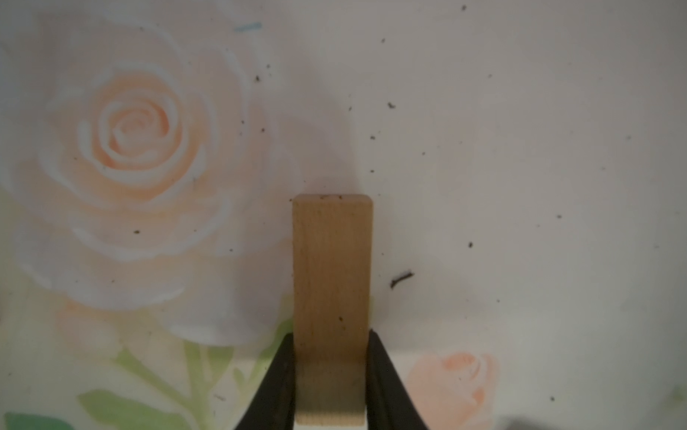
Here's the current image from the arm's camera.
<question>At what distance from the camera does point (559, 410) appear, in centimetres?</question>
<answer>11.8 centimetres</answer>
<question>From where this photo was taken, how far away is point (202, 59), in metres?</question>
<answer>0.079 metres</answer>
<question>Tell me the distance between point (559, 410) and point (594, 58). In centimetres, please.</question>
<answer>13.5 centimetres</answer>
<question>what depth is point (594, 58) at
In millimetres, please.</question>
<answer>90 millimetres</answer>
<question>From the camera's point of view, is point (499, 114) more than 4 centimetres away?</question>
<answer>Yes</answer>
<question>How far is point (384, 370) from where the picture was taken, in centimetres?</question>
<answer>7.5 centimetres</answer>
